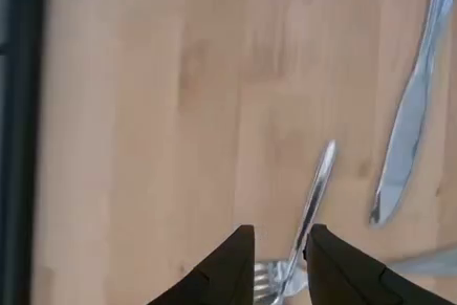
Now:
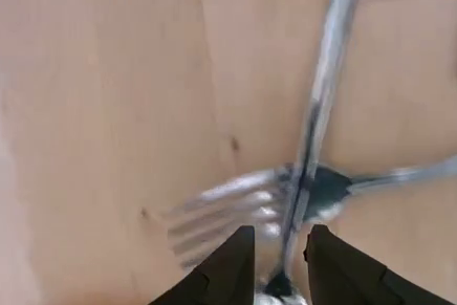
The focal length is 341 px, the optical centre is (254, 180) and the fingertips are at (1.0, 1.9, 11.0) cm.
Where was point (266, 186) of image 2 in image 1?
[262, 271]
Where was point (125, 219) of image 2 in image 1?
[169, 267]
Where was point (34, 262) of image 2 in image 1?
[106, 286]
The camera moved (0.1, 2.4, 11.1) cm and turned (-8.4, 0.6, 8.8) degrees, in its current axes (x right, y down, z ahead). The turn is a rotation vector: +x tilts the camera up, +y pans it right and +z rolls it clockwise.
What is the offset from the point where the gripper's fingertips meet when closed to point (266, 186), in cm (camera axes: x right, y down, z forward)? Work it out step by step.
In image 1: (262, 271)
Lens distortion: small
With the camera's turn undone = (262, 271) rotated by (8.4, -0.6, -8.8) degrees = (268, 217)
Parallax in y = 217 − 186 = 31 px
Pixels from centre = 217 − 180 = 37 px
Depth = (focal length × move down − pixels from centre × move ahead) / parallax = (341 × 2.4 − 37 × 11.1) / 31 = (818.4 − 410.7) / 31 = 407.7 / 31 = 13.2 cm
Right of the camera = (x − centre x) × depth / focal length = (266 − 254) × 13.2 / 341 = 0.5 cm
Down from the camera = (y − centre y) × depth / focal length = (186 − 180) × 13.2 / 341 = 0.2 cm
From the fingertips = (right, down, depth) − fingertips = (0.5, 0.2, 13.2) − (1.0, 1.9, 11.0) = (-0.5, -1.7, 2.2) cm
Between the fingers? no
